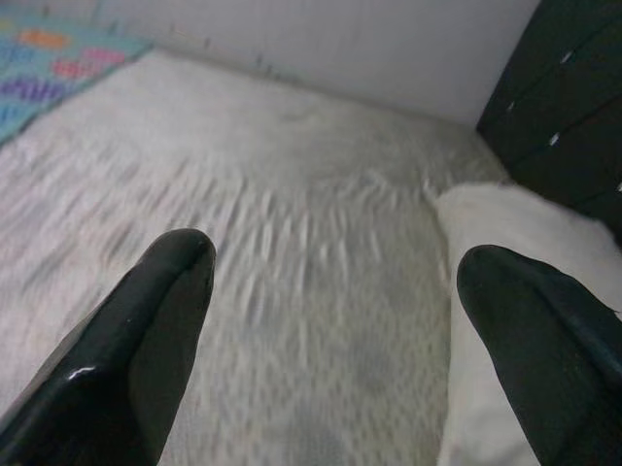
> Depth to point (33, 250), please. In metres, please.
0.549 metres
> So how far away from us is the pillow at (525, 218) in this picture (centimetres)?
69.3 centimetres
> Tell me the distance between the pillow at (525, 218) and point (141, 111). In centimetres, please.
87.8 centimetres
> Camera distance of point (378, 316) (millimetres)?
617 millimetres
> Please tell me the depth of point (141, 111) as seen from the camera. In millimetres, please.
960 millimetres
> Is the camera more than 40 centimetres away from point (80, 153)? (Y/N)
Y
